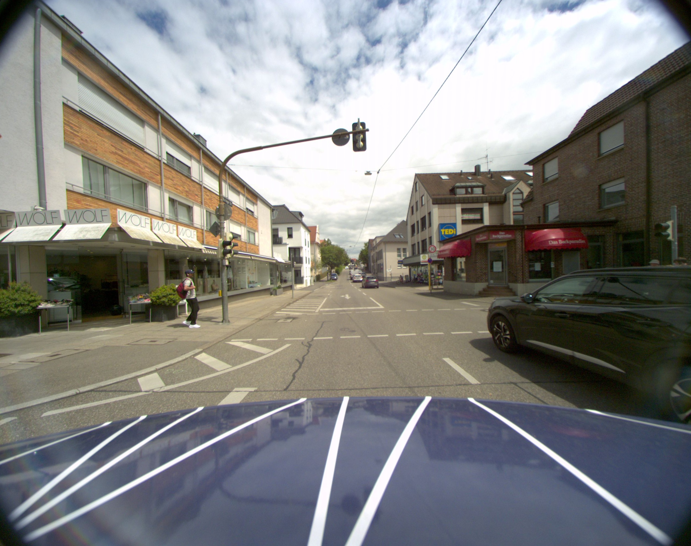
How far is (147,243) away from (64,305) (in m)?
2.96

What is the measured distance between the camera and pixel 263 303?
1499 cm

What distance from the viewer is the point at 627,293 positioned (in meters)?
2.72

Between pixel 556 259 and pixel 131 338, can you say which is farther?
pixel 556 259

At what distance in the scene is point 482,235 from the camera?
14.1 m

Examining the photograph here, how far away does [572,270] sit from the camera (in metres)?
13.3

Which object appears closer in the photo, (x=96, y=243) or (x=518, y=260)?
(x=96, y=243)

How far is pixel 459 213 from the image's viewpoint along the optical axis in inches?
1123

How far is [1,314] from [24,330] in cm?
61

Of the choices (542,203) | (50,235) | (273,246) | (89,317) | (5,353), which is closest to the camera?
(5,353)

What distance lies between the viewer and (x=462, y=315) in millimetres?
9518

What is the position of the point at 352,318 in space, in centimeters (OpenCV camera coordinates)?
(22, 169, 971)

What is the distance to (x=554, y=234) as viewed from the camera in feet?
41.3

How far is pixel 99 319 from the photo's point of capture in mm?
9083

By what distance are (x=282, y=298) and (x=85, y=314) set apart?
10492 mm

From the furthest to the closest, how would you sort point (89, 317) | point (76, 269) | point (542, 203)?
point (542, 203), point (76, 269), point (89, 317)

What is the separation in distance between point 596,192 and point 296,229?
31.2m

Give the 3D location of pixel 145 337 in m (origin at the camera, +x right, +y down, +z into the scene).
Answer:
(-5.62, 1.73, 6.77)

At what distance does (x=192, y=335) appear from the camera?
7.11 meters

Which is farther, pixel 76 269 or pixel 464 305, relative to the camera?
pixel 76 269

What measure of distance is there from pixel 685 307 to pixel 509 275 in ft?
44.6

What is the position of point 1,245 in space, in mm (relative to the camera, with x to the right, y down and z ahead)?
(-8824, -774, 6194)

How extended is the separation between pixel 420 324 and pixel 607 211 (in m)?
14.1
